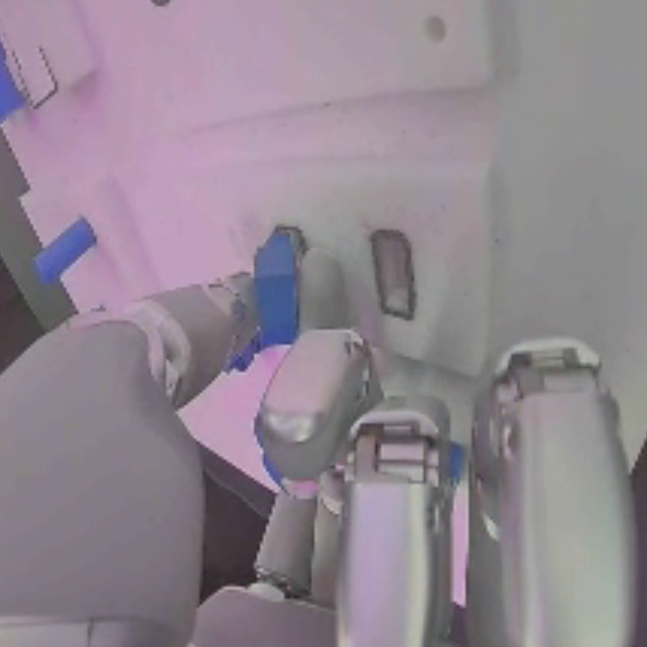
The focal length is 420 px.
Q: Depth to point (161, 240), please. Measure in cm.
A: Estimated at 18.8 cm.
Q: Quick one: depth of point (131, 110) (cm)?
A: Roughly 14.8 cm.
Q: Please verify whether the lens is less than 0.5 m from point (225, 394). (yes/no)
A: Yes.
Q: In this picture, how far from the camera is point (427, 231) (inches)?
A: Around 4.0 in.
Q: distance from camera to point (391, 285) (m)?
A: Around 0.119 m.
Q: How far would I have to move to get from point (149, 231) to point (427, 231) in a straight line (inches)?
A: The distance is about 5.7 in.
